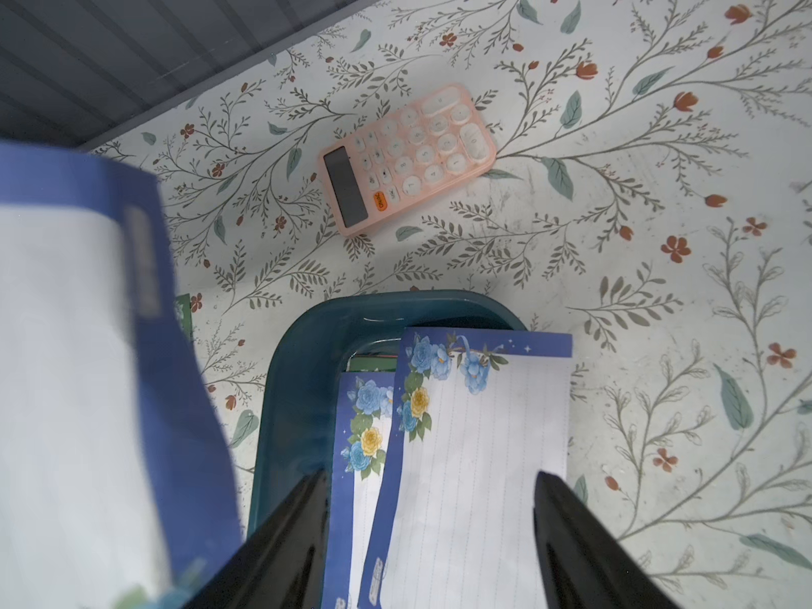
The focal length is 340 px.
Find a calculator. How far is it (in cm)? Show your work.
Pixel: (426, 148)
Edge pixels: (325, 196), (482, 121)
Apparent size = √((482 − 325)² + (196 − 121)²) = 174 px
Actual size ≈ 14.3 cm
Depth = focal length × actual size / apparent size = 340 × 14.3 / 174 = 27.9 cm
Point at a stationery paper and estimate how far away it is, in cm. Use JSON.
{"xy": [480, 383], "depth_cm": 19.2}
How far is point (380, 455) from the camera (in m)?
0.237
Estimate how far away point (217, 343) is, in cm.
30.7
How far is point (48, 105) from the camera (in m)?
0.411
